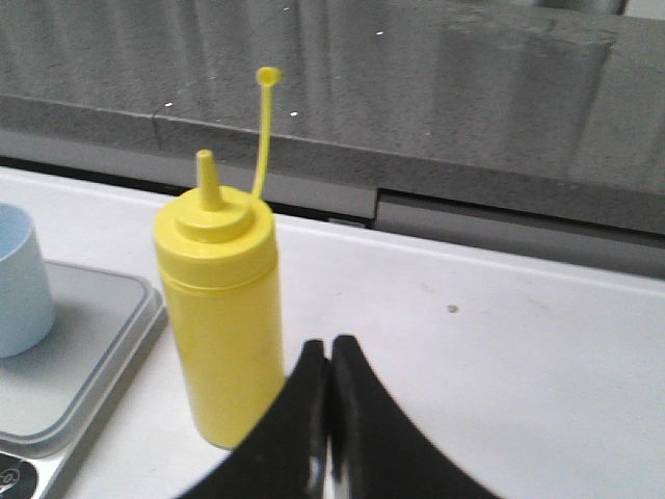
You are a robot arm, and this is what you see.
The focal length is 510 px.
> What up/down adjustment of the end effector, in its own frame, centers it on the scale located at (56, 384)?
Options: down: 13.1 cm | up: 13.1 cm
down: 13.1 cm
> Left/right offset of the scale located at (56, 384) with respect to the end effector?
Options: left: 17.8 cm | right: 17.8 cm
left: 17.8 cm
